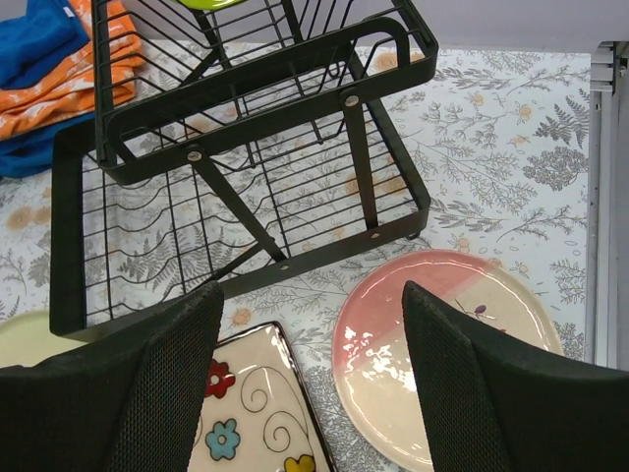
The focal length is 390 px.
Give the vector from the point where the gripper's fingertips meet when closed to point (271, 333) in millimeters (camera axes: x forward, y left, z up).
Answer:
(250, 43, -77)

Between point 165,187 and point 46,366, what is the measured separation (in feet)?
1.53

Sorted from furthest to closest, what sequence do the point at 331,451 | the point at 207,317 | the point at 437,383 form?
the point at 331,451 → the point at 207,317 → the point at 437,383

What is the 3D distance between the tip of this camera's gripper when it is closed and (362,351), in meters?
0.26

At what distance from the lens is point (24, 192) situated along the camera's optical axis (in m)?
0.57

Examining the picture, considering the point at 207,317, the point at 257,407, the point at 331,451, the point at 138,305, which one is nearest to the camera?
the point at 207,317

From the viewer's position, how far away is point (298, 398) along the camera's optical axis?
369 mm

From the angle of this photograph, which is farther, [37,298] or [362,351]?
[37,298]

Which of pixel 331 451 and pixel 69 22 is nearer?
pixel 331 451

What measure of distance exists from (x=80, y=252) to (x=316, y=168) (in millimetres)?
310

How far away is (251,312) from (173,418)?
13.21 inches

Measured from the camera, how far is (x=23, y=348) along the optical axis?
0.46 metres

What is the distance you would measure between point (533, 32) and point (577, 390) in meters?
0.60

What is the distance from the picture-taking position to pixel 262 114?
21.3 cm

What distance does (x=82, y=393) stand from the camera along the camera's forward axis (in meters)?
0.06

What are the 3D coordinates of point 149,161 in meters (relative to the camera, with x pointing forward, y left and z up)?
(0.219, 0.094, 0.045)

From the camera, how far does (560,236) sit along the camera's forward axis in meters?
0.40

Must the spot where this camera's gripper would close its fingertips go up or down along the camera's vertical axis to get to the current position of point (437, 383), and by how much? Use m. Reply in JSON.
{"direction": "down", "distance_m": 0.020}

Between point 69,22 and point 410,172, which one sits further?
point 69,22

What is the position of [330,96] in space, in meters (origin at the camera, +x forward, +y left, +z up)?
(0.213, -0.009, 0.079)

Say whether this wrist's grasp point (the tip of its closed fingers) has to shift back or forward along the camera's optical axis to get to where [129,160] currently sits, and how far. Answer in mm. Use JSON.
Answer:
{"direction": "forward", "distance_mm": 66}

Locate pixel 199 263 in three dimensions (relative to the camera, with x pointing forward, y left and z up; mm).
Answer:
(444, 133, -26)

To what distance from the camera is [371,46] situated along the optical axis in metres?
0.56

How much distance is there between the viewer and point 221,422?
379 millimetres

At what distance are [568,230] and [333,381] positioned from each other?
28.9 cm

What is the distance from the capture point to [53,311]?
402 mm

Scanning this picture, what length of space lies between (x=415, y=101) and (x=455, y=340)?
0.47 metres
